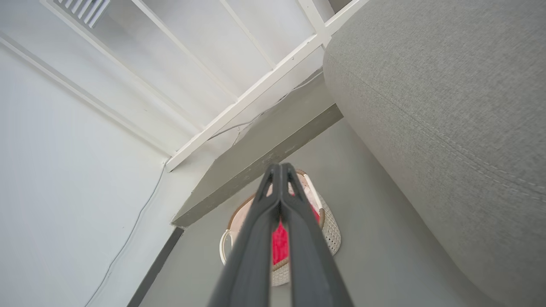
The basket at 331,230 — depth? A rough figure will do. Maybe 0.44 m.
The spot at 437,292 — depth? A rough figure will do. Maybe 0.34 m.
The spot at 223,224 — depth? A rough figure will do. Maybe 0.85 m.
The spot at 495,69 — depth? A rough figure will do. Maybe 0.17 m.
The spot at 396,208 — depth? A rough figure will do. Maybe 0.46 m.
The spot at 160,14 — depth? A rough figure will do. Maybe 0.79 m.
